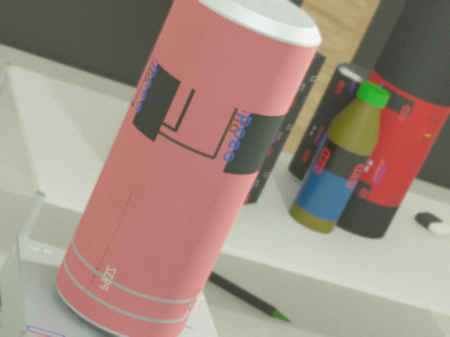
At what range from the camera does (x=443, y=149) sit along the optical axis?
416.2cm

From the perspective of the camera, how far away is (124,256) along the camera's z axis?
47.8cm

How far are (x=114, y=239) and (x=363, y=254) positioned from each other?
84.8cm

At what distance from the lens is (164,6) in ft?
12.26

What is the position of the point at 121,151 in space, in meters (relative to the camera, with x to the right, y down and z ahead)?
(-0.037, -0.006, 0.477)

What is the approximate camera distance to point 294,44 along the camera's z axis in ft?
1.49

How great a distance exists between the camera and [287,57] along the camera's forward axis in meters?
0.46

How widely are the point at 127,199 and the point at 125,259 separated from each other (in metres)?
0.02

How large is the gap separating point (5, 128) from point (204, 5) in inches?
107.77

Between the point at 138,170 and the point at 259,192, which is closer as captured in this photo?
the point at 138,170

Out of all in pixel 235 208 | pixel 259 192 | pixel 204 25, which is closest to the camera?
pixel 204 25

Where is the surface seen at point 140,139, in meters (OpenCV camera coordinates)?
(-0.030, -0.010, 0.469)

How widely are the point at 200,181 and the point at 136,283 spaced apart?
0.05m

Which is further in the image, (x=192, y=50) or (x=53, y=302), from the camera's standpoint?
(x=53, y=302)

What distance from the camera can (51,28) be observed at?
3.69 metres

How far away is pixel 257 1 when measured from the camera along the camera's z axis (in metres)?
0.47

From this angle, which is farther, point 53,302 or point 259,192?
point 259,192

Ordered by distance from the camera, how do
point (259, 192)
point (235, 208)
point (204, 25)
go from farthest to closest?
point (259, 192), point (235, 208), point (204, 25)

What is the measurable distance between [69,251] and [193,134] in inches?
2.91

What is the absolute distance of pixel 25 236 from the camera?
1.12 m

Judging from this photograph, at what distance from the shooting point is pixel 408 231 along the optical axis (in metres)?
1.43

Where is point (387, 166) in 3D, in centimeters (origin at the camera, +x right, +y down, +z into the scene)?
(16.2, -0.2, 132.0)
